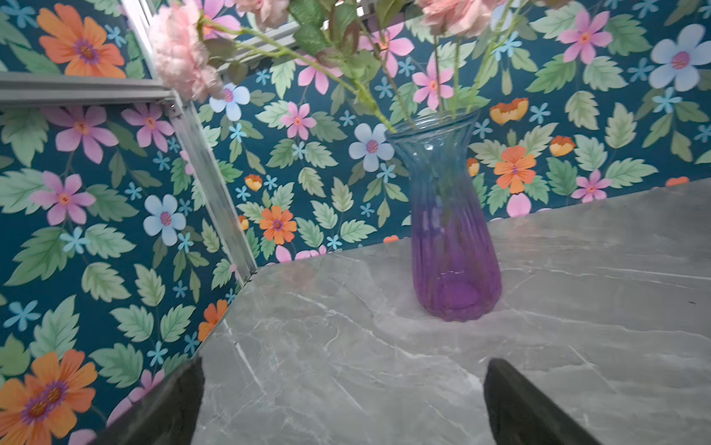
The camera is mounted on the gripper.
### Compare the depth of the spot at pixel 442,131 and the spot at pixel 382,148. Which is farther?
The spot at pixel 382,148

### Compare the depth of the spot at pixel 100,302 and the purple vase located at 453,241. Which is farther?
The spot at pixel 100,302

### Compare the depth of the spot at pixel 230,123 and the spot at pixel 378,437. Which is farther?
The spot at pixel 230,123

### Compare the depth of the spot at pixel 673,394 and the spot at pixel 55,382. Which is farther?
The spot at pixel 55,382

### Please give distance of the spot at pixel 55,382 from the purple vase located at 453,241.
About 19.0 in

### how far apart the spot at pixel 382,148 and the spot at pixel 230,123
About 12.3 in

